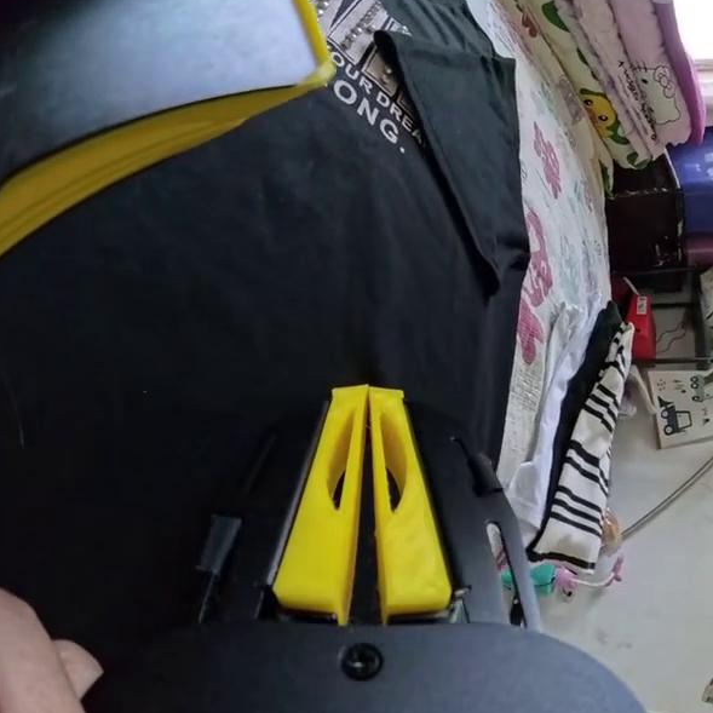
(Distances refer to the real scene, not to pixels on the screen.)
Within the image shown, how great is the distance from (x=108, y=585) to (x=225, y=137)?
23.6 cm

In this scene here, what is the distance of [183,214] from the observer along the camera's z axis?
0.482ft

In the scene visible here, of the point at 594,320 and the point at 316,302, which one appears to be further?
the point at 594,320

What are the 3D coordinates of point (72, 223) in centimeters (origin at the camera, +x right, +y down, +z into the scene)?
(-12.1, -6.1, 11.2)

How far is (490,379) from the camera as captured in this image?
14.06 inches

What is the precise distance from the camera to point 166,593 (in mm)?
133

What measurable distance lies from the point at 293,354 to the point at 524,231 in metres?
0.394

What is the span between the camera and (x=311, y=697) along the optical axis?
0.034 m

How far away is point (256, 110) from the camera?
0.168 metres

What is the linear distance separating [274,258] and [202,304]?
0.157ft

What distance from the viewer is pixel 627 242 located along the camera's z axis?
1607mm

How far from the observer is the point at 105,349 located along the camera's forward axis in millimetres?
125

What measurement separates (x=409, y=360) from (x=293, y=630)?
222 mm

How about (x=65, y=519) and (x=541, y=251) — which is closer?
(x=65, y=519)

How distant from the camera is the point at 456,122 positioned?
30.5 centimetres

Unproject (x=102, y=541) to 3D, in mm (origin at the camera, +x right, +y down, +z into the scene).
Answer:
(-119, 81, 116)

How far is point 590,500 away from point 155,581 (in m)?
0.636

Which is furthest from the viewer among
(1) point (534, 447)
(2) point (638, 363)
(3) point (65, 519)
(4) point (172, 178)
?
(2) point (638, 363)

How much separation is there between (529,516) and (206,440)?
44.7 centimetres

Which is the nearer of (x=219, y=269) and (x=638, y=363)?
(x=219, y=269)

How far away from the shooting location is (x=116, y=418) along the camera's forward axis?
12.7cm

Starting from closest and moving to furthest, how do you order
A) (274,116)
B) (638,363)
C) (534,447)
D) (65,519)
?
1. (65,519)
2. (274,116)
3. (534,447)
4. (638,363)

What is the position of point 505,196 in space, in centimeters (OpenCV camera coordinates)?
(18.3, -20.3, 38.4)
